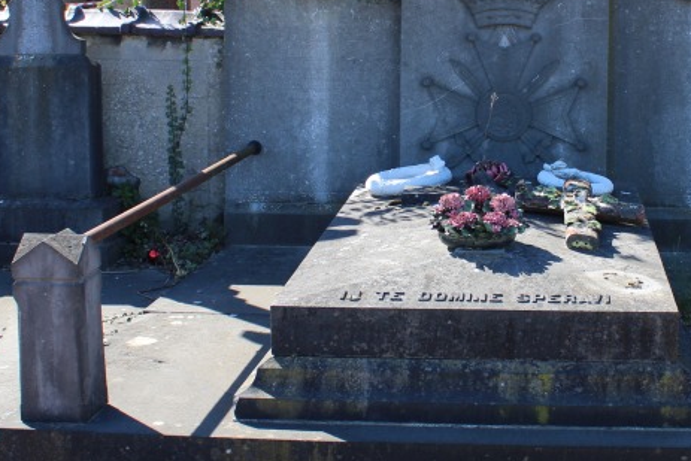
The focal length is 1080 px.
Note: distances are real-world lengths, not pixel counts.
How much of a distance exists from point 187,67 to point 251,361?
9.82 feet

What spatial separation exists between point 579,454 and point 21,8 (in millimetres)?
4732

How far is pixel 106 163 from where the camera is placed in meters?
7.27

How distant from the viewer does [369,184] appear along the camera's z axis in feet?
19.0

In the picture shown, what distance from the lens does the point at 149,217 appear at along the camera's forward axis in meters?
7.09

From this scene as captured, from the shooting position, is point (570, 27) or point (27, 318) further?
point (570, 27)

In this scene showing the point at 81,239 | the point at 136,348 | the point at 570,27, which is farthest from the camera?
the point at 570,27

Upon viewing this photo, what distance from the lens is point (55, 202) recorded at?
684 cm

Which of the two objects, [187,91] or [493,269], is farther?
[187,91]

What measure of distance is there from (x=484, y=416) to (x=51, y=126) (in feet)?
13.0

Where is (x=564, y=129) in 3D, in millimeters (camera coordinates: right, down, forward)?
(1292, -598, 6239)

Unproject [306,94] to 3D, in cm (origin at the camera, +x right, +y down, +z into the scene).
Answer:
(-23, -85, 675)

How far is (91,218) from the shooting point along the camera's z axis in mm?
6689

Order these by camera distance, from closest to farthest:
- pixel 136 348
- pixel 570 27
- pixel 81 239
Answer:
pixel 81 239 → pixel 136 348 → pixel 570 27

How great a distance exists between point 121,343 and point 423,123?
2390 mm

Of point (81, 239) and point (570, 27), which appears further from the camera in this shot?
point (570, 27)

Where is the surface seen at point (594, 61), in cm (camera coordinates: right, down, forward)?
(146, -99, 619)

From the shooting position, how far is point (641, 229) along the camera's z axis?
16.4 feet

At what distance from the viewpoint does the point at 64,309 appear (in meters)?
3.77

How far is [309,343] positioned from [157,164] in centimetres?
343

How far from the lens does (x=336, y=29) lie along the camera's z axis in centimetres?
667

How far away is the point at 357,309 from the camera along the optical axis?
401cm

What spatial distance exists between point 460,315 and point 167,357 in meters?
1.40
